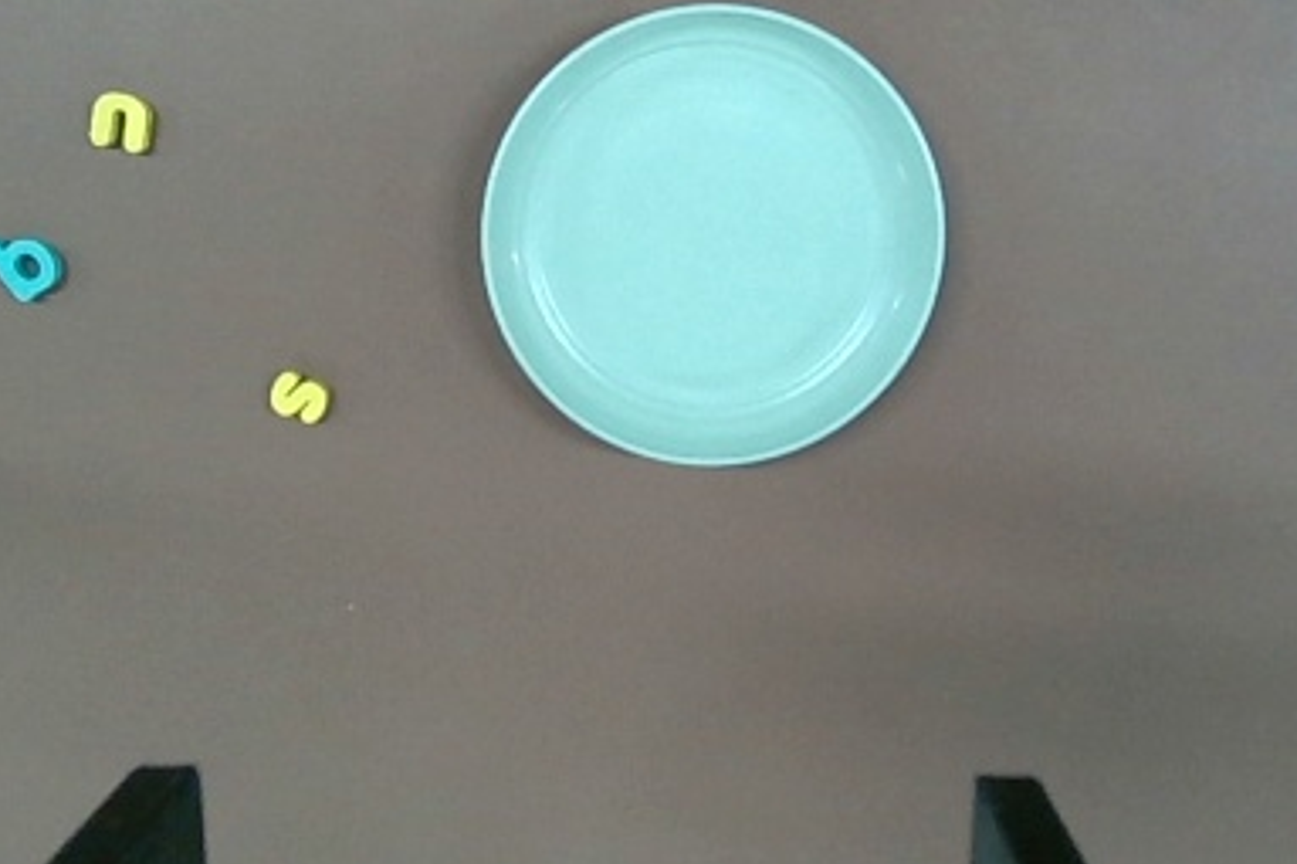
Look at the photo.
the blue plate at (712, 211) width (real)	7.8 inches
